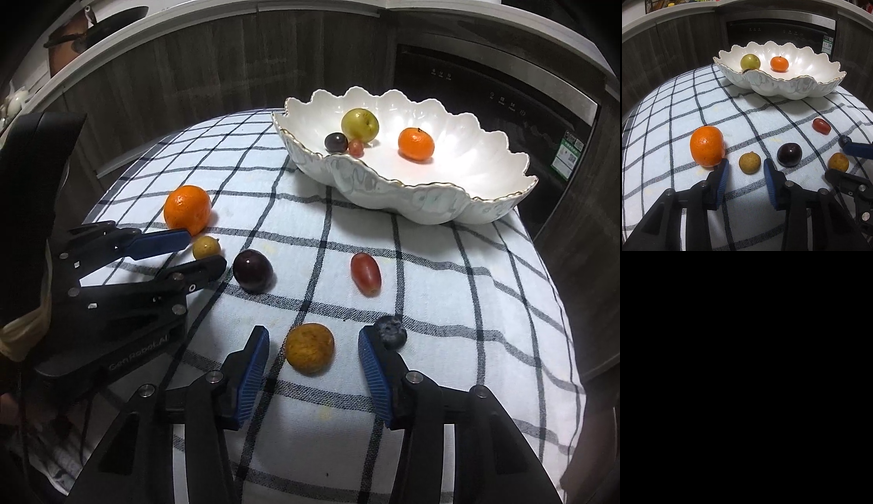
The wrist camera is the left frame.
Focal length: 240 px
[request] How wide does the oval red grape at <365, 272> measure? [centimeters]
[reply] I'd say 2 centimetres.
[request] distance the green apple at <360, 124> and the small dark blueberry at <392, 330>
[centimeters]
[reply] Looks like 24 centimetres.
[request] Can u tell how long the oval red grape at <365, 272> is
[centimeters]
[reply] I'd put the oval red grape at <365, 272> at 3 centimetres.
